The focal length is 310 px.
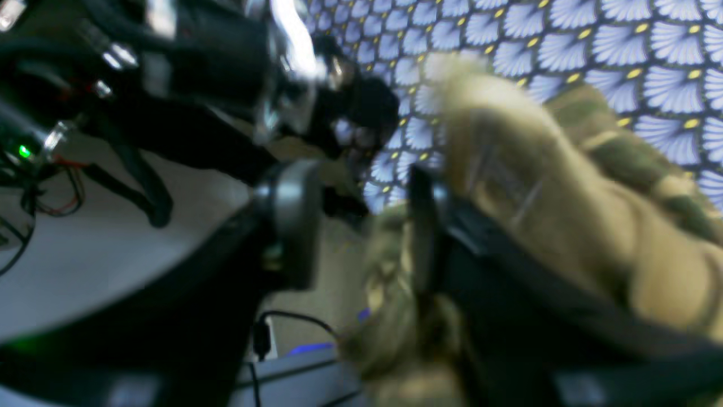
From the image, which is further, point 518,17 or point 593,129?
point 518,17

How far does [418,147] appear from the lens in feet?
0.780

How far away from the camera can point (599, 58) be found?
0.572 ft

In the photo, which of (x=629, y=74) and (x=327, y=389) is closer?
(x=629, y=74)

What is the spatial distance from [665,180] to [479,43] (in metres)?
0.151

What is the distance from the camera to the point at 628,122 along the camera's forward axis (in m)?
0.159

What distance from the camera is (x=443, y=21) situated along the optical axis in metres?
0.245

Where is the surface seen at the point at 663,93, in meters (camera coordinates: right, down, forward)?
(0.151, -0.055, 0.153)

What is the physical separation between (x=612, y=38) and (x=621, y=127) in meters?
0.068

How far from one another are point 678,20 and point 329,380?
0.323 metres

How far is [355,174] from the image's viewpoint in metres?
0.272

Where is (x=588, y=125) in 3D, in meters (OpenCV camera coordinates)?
(0.109, -0.038, 0.148)

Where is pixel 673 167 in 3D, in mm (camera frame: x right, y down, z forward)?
(131, -15, 128)

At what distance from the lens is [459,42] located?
234mm

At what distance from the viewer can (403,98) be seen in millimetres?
255

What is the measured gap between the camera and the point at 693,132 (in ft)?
0.466

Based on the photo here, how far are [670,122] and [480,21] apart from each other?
138 millimetres

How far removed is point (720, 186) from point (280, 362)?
10.84 inches

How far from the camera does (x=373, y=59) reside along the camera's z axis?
0.285m

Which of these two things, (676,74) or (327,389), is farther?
(327,389)

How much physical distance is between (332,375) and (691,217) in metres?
0.253
